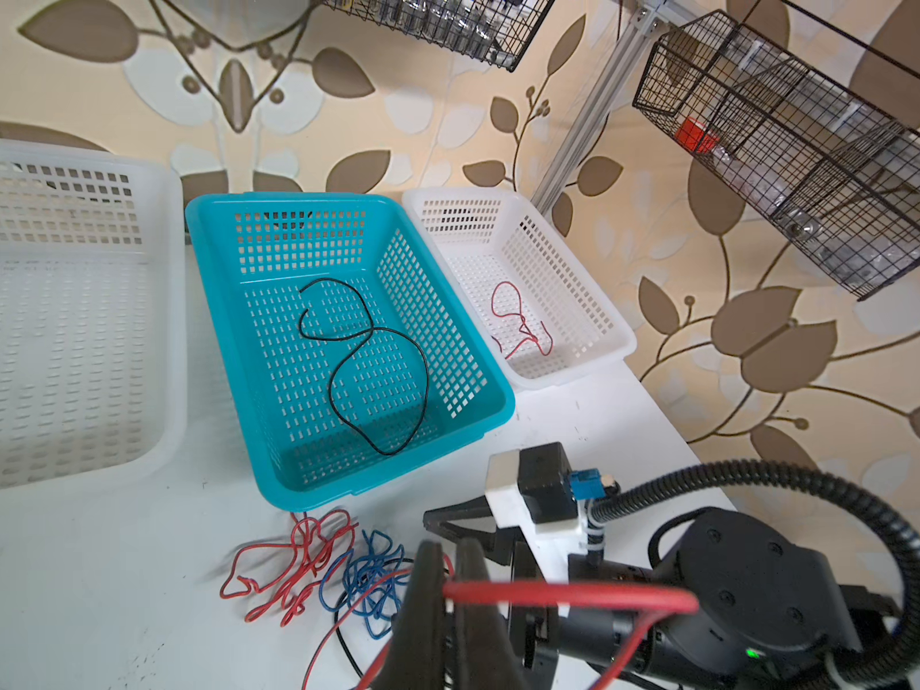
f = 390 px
The basket near (272,242) is roughly 25.8 centimeters across.
